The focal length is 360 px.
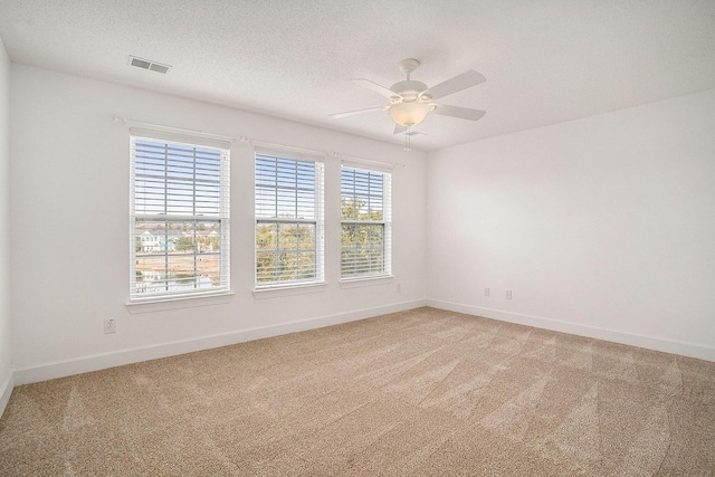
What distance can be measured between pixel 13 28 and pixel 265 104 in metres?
1.98

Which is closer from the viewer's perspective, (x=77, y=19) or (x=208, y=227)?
(x=77, y=19)

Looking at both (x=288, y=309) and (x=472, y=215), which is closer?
(x=288, y=309)

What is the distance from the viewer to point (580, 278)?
446 cm

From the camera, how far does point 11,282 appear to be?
2.93m

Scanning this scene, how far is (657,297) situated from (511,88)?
2.76 metres

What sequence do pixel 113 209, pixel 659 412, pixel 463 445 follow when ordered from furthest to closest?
pixel 113 209, pixel 659 412, pixel 463 445

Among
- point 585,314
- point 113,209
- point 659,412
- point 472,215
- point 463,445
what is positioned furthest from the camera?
point 472,215

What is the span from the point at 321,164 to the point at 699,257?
4.27 metres

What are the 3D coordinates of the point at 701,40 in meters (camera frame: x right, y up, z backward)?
(2.47, 1.42, -2.61)

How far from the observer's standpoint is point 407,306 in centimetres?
588

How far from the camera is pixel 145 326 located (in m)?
3.52

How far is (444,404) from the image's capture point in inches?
103

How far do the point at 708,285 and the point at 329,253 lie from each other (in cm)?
411

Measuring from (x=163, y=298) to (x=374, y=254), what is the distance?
295 cm

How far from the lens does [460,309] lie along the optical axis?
568cm

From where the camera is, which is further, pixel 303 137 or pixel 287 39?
pixel 303 137

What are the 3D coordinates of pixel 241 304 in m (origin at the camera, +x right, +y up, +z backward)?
(-1.32, -0.75, -4.13)

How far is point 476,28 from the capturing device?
245 cm

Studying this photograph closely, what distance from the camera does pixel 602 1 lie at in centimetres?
217

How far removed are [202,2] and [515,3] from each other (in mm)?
1899

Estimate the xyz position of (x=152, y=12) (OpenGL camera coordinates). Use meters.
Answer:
(-1.31, 1.44, -2.30)

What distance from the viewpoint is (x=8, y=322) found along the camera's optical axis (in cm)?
282
